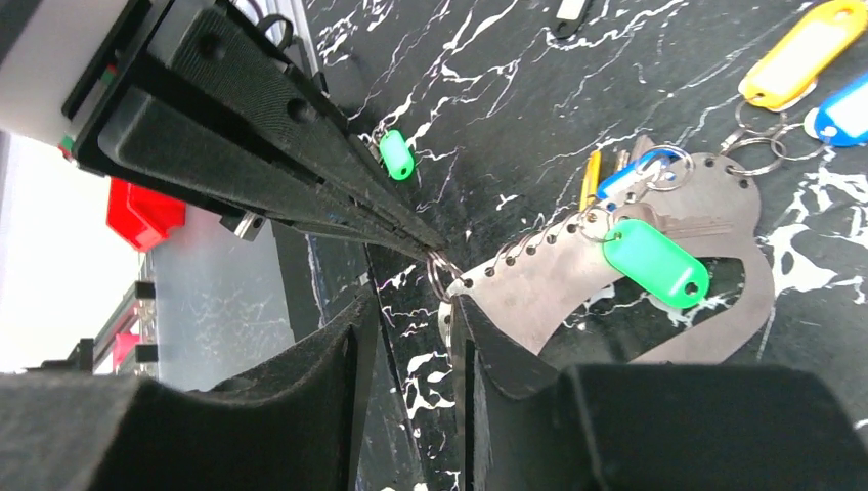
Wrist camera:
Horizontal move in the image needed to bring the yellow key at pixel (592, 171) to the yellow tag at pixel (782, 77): right.
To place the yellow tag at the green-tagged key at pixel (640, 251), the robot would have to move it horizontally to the left in the image.
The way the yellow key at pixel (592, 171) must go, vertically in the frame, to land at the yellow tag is up.
